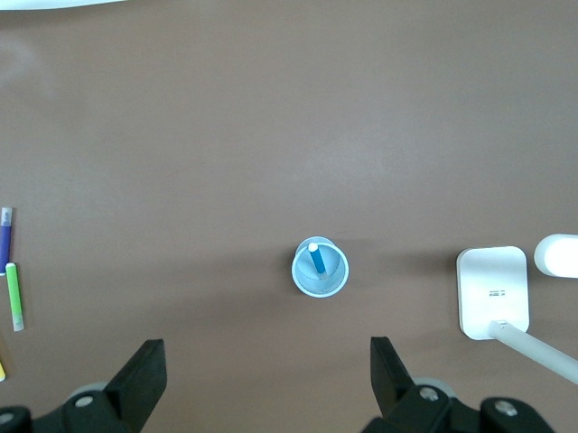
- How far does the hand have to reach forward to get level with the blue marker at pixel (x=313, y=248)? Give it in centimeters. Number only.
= 38.1
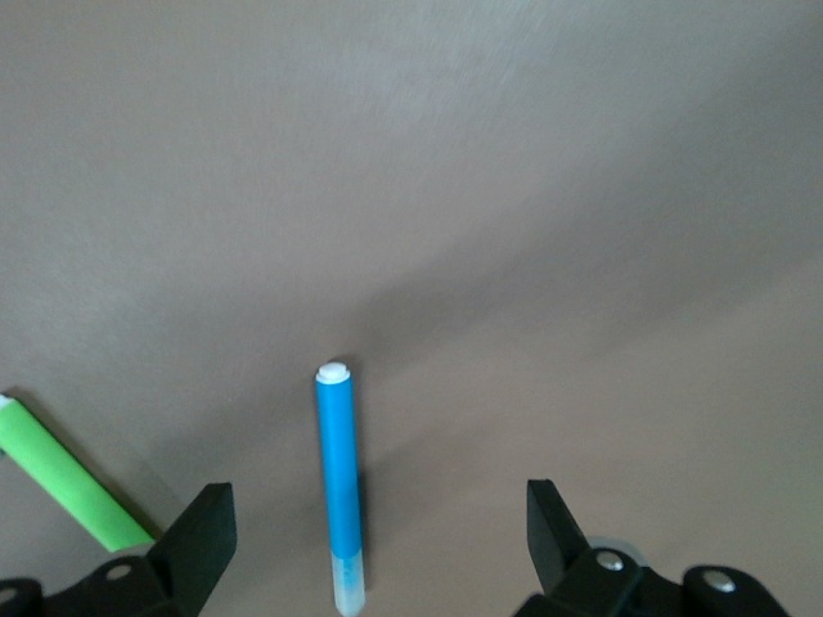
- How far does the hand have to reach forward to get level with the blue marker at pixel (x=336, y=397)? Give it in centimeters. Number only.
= 6.1
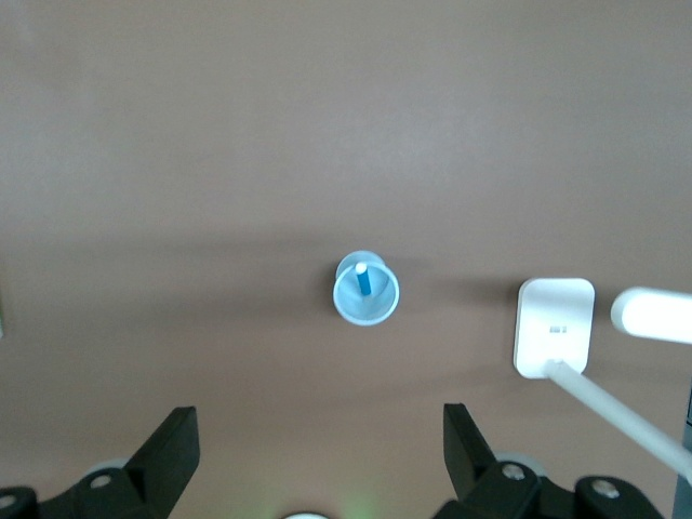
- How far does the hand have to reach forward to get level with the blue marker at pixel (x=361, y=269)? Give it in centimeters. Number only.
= 39.0
